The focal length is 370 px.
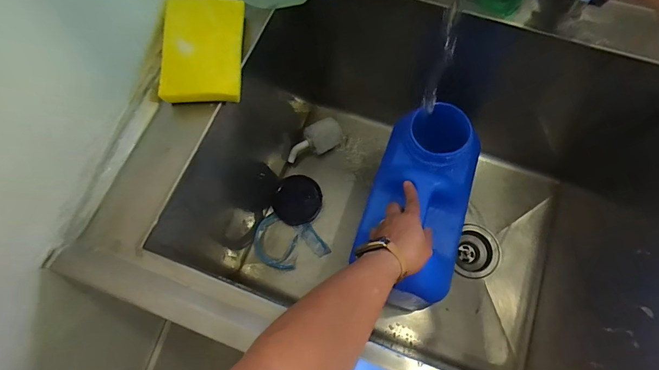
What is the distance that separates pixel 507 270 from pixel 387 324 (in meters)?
0.28

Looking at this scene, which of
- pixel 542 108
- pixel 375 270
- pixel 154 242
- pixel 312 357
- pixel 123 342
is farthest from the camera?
pixel 542 108

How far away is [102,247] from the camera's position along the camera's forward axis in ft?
1.38

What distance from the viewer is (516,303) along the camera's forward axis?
0.74 meters

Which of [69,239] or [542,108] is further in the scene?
[542,108]

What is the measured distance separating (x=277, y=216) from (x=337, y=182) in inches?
6.16

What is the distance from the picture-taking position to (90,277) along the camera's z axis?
0.41 metres

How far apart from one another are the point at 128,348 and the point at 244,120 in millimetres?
487

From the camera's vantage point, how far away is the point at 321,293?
1.135ft

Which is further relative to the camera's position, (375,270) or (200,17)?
(200,17)

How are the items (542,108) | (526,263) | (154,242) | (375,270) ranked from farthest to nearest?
(542,108) > (526,263) > (154,242) > (375,270)

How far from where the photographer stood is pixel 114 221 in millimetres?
440

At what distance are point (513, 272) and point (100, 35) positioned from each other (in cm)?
81.5

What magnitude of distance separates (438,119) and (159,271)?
0.45 m

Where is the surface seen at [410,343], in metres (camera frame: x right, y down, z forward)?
(0.160, 0.312, 0.723)

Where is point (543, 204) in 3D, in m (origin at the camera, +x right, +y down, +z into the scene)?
(0.483, 0.045, 0.810)

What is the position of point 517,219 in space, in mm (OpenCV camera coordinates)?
(422, 77, 810)

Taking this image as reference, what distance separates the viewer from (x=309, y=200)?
0.81m

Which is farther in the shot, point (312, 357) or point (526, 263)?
point (526, 263)

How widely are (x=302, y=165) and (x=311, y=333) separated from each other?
1.980ft

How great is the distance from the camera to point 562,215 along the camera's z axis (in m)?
0.80

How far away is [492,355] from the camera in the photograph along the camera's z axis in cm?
71.4

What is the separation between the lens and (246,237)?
79.9 cm
